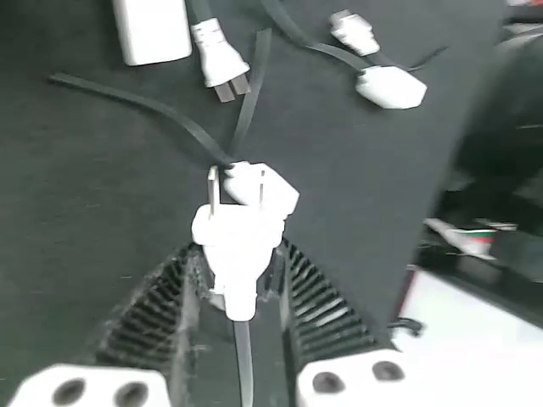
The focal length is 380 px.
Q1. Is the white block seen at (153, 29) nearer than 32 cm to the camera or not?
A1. yes

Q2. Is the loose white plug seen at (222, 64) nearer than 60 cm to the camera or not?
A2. yes

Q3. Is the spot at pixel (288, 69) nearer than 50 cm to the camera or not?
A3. yes

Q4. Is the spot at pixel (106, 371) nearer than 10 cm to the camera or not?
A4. yes

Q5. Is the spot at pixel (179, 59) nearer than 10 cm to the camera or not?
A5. no

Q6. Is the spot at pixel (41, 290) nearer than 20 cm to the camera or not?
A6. no

